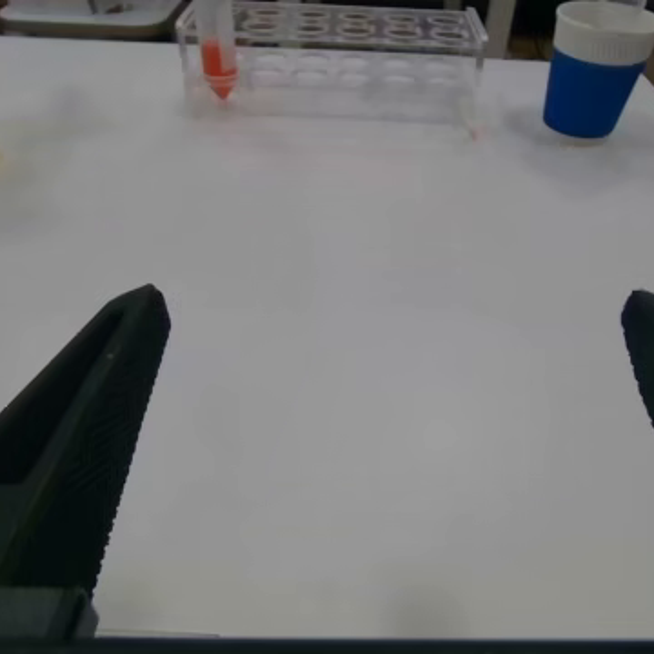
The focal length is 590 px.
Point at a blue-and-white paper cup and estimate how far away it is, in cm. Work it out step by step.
Position in the image: (607, 33)
Edges: (551, 64), (638, 75)
Apparent size = √((638 − 551)² + (75 − 64)²) = 88 px
Real size ≈ 6.5 cm
Distance from the camera = focal length × real size ÷ apparent size = 590 × 6.5 ÷ 88 = 43.6 cm
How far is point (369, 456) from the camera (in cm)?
26.5
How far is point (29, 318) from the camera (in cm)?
31.9
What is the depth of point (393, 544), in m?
0.236
